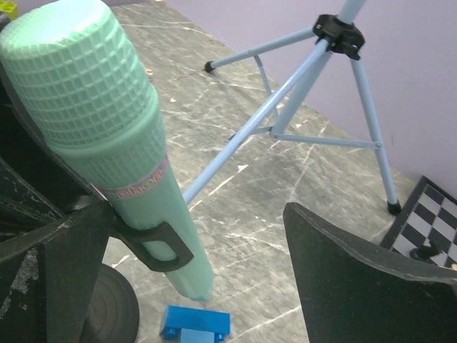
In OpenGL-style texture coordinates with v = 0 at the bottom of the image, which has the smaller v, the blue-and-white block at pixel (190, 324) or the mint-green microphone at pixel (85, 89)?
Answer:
the blue-and-white block
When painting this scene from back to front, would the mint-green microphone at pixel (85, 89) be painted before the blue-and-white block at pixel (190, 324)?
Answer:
no
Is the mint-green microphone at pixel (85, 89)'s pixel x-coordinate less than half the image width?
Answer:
yes
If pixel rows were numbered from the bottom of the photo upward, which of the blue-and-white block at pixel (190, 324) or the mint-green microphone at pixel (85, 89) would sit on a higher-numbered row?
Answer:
the mint-green microphone
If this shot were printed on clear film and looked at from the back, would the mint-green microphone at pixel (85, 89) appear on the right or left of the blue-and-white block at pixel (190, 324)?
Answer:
right
